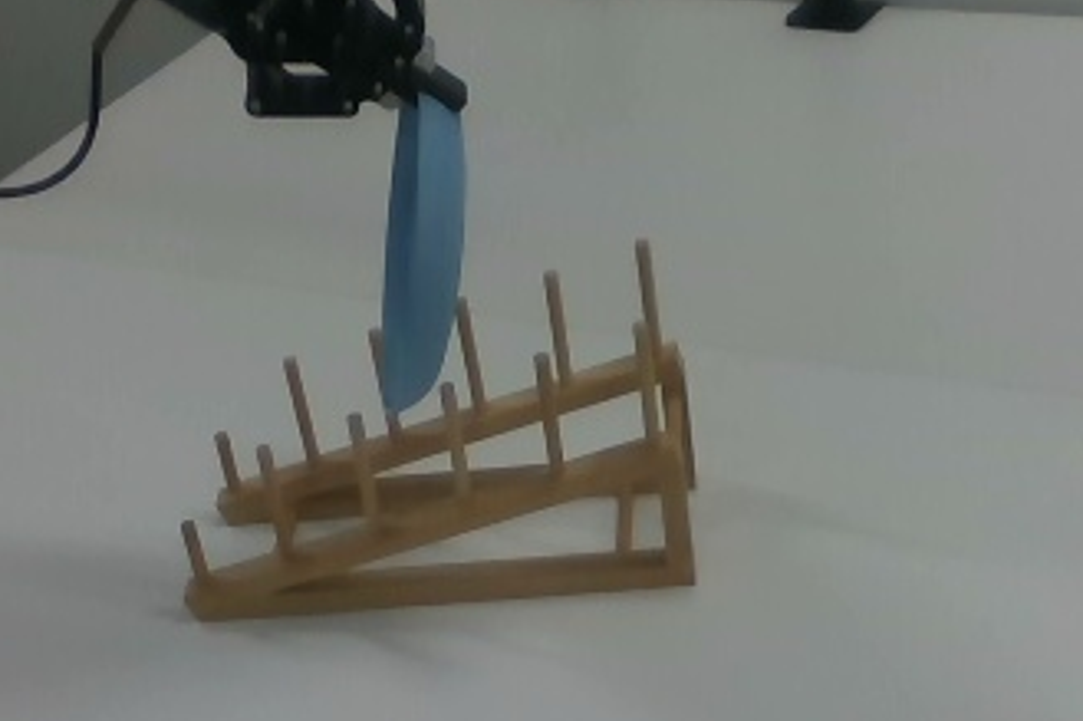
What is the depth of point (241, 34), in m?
1.016
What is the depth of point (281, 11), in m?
1.008
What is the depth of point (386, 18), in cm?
103.5
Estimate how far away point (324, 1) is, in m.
0.997
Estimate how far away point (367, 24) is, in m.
1.009
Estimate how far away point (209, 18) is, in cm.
98.6
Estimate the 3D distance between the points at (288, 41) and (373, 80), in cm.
5.1
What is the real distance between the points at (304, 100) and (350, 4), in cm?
6.0
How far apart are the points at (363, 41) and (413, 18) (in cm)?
2.8
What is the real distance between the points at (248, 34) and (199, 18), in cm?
3.3
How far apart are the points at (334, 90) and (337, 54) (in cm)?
2.5
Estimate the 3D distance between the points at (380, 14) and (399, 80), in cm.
3.5
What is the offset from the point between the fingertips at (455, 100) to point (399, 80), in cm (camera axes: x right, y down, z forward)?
-2.8, -0.7, -2.1
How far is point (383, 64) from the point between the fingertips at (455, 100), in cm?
4.4
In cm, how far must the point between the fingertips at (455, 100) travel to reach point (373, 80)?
4.9
